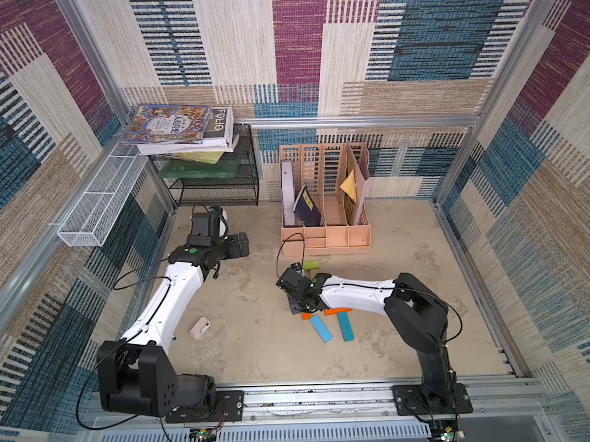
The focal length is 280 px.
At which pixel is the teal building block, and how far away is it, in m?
(347, 332), 0.876 m
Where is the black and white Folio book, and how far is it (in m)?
(220, 136), 0.814 m
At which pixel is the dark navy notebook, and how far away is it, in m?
(305, 207), 1.066 m
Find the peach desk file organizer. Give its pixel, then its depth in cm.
(318, 195), 123.8 cm
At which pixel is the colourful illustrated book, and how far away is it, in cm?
(159, 124), 82.9 cm
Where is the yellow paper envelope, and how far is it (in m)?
(348, 185), 0.925 m
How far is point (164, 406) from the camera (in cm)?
43.2
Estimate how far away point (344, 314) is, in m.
0.918
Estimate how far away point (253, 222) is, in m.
1.163
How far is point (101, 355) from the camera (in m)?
0.406
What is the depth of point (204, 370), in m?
0.811
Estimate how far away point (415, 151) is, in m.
1.089
